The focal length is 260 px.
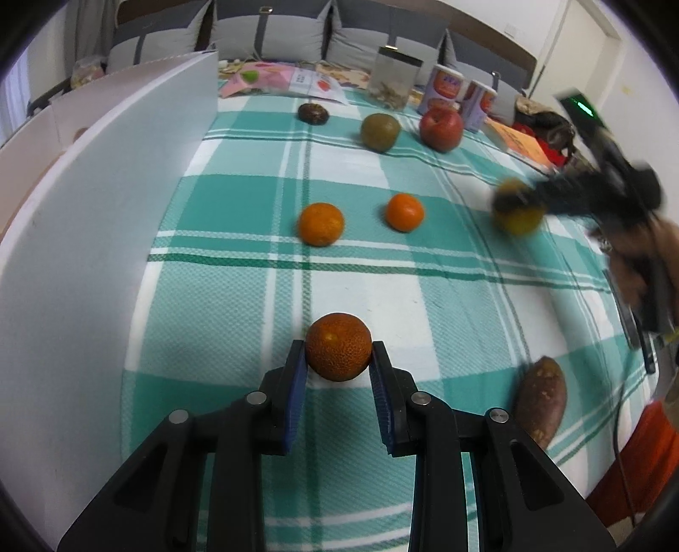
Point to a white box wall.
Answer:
(106, 237)

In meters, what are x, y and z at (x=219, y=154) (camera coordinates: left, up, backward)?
(0.119, 0.129, -0.227)

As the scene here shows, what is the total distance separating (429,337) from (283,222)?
13.0 cm

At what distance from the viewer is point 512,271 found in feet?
0.697

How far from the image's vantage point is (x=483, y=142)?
425mm

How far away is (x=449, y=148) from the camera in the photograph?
12.32 inches

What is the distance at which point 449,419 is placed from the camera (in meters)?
0.064

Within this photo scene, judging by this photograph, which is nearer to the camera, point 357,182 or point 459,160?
point 357,182

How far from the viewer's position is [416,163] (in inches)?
11.21

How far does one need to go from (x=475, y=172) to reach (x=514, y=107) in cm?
131.5

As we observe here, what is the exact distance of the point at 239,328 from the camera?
0.139 metres

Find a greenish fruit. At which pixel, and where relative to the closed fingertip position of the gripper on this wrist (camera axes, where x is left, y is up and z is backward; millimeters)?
(380, 132), offset (-50, 200, -126)

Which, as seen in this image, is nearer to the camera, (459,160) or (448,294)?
(448,294)

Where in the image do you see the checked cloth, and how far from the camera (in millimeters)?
(424, 306), 170 millimeters

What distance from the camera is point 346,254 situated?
0.183 meters

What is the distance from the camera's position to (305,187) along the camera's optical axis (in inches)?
8.50

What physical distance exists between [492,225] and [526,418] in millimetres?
208

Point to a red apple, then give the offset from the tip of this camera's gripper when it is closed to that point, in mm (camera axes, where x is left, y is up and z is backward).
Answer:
(440, 129), offset (-142, 240, -161)

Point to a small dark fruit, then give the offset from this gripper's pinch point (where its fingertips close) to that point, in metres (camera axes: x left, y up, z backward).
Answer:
[312, 113], offset (0.029, 0.250, -0.155)

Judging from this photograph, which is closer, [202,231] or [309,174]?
[202,231]

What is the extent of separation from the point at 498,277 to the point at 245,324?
209 mm

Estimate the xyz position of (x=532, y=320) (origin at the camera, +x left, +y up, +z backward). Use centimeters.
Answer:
(-17.6, -3.5, -18.4)
